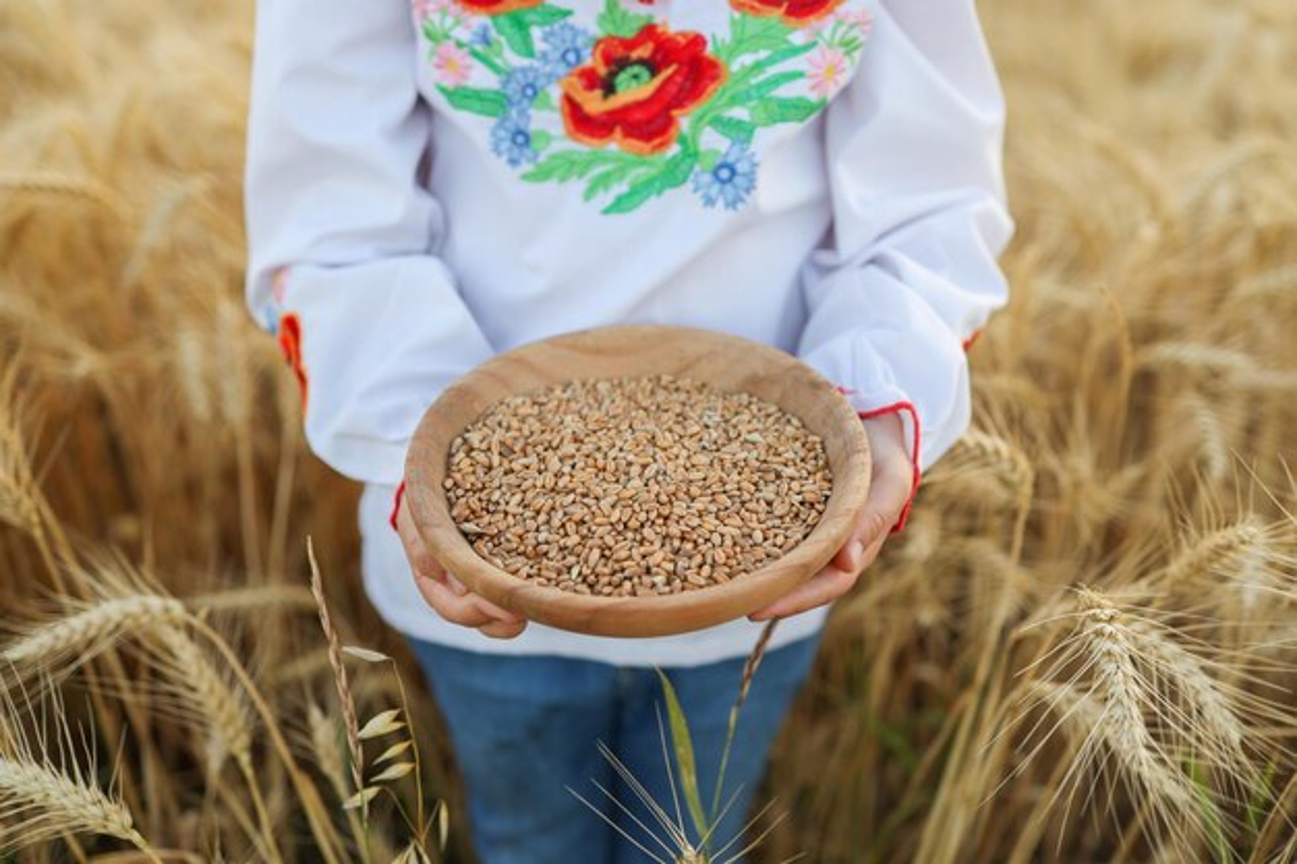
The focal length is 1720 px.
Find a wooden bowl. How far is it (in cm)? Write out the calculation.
Pixel: (635, 363)
Edge pixels: (407, 483), (867, 454)
Apparent size = √((867 − 407)² + (483 − 454)²) = 461 px
True size ≈ 22.0 cm
Depth = focal length × true size / apparent size = 1720 × 22.0 / 461 = 82.1 cm
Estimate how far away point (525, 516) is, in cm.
79.8
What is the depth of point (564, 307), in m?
0.904
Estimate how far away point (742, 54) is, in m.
0.858
